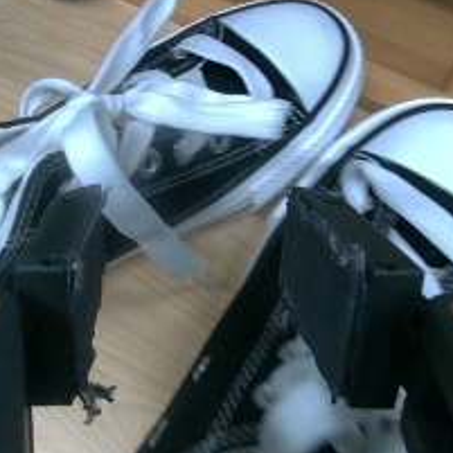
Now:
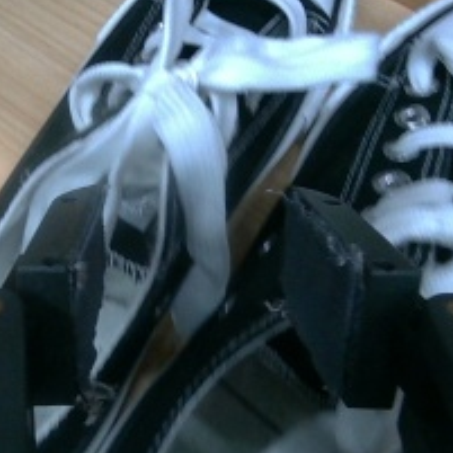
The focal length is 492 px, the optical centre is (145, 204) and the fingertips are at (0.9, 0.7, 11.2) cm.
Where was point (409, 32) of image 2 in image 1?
[351, 144]
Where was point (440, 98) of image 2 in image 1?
[373, 215]
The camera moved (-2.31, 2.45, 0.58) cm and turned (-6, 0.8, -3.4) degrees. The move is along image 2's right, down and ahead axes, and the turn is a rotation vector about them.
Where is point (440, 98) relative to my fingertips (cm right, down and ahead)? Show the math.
Match in image 1: (373, 215)
Lens distortion: small
Without the rotation = (373, 215) rotated by (6, -0.8, 3.4) degrees = (366, 177)
Disparity in y = 177 - 98 = 79 px
Pixels from centre = 177 - 204 = -27 px
Depth = (focal length * move down - pixels from centre * move ahead) / disparity = (492 * 2.45 - (-27) * 0.58) / 79 = (1205.4 - (-15.66)) / 79 = 1221.06 / 79 = 15.5 cm
Right of the camera = (x - centre x) * depth / focal length = (440 - 145) * 15.5 / 492 = 9.3 cm
Down from the camera = (y - centre y) * depth / focal length = (98 - 204) * 15.5 / 492 = -3.3 cm
Offset = (right, down, depth) - fingertips = (9.3, -3.3, 15.5) - (0.9, 0.7, 11.2) = (8.4, -4.0, 4.3) cm
Between the fingers? no
